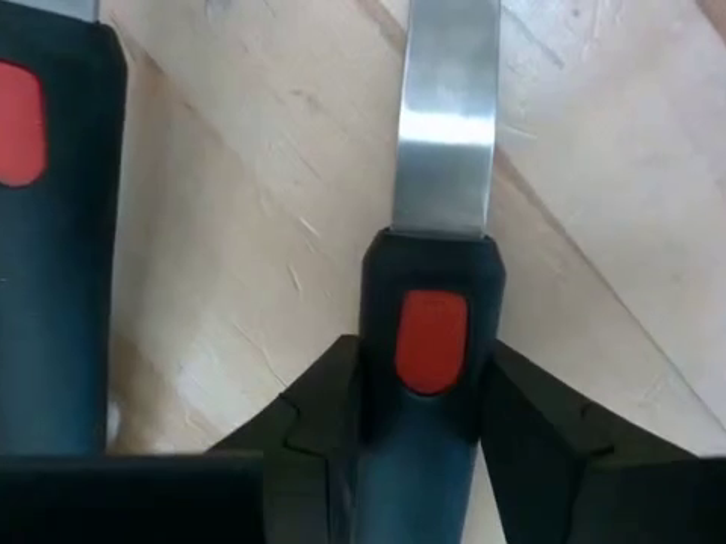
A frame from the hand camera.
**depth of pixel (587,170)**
About 9.6 cm.

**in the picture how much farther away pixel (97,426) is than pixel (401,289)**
About 2.1 cm.

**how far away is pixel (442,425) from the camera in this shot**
About 8.8 cm.

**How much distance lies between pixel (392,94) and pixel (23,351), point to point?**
About 8.5 cm.

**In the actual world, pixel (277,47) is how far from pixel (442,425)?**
About 8.1 cm.

